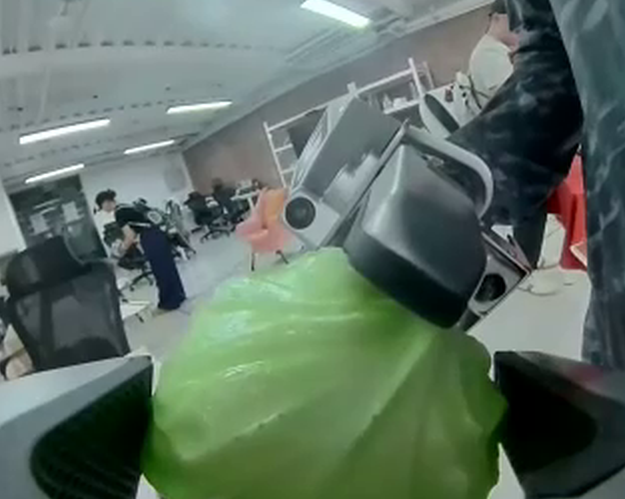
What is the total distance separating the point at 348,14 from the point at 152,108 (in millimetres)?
3696

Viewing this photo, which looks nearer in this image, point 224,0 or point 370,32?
point 224,0

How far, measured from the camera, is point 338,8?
2438 millimetres

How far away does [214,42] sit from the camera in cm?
320.6

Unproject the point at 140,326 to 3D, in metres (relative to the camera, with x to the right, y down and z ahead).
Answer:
(-1.905, 0.900, 3.125)

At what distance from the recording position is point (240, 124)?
5.36 metres

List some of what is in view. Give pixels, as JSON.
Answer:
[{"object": "cabbage", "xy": [326, 428]}]

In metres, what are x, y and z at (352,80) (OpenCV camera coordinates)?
(0.625, -2.625, 4.188)

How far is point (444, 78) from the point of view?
347.2 centimetres

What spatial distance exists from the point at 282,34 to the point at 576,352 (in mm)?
4531

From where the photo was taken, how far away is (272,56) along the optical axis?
4.07m

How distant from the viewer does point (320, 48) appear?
3.96 metres

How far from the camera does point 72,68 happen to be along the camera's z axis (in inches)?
91.02

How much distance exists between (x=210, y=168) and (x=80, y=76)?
3.24 metres

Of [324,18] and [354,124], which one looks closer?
[354,124]

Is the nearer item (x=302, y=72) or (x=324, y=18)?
(x=324, y=18)

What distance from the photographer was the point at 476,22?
297.1cm

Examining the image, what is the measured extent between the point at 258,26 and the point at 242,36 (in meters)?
0.31
